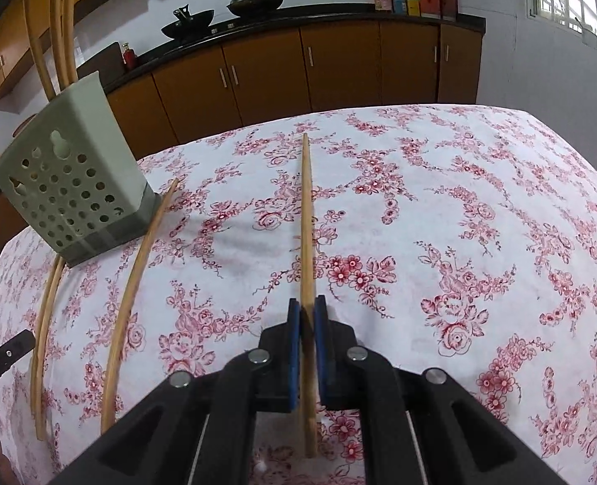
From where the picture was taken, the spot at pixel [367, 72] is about 43.7 in away.
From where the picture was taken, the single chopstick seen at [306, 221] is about 6.8 in away.
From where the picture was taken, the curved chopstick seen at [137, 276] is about 6.5 in away.
